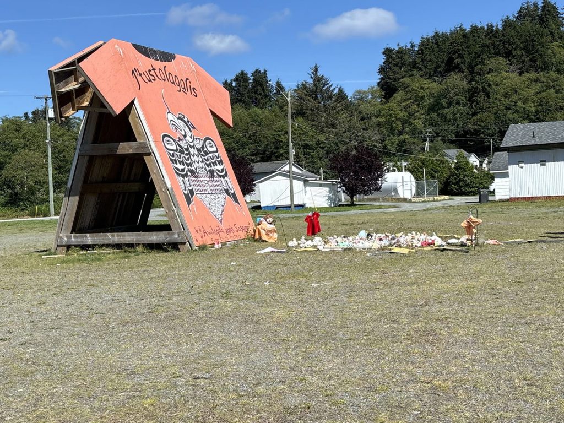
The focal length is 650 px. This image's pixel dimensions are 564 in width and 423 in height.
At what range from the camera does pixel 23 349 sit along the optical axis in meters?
6.33

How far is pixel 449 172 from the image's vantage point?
75.7 m

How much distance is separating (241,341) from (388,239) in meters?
9.12

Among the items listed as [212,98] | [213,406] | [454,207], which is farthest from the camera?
[454,207]

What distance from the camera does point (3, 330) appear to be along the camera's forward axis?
23.9ft

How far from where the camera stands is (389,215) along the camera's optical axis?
3294 centimetres

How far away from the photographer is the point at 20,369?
18.2 ft

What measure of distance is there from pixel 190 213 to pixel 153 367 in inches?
406

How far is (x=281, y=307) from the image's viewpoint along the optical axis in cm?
806

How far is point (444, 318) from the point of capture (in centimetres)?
689

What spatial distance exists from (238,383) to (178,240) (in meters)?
10.7

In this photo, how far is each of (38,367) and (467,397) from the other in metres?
3.59

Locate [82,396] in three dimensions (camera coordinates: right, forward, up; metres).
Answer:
(-1.45, 4.72, -1.35)

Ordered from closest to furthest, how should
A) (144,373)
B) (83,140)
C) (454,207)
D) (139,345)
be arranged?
(144,373) < (139,345) < (83,140) < (454,207)

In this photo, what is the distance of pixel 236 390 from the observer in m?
4.74

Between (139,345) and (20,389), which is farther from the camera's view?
(139,345)

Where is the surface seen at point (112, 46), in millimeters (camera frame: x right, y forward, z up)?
(-4084, 15633, 3978)

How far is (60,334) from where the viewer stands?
276 inches

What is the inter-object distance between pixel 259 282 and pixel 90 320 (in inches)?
126

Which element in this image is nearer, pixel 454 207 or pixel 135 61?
pixel 135 61

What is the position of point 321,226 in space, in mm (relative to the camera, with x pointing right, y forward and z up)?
(1504, 24766, -558)

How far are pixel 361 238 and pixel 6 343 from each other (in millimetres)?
9984

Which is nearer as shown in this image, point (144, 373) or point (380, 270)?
point (144, 373)
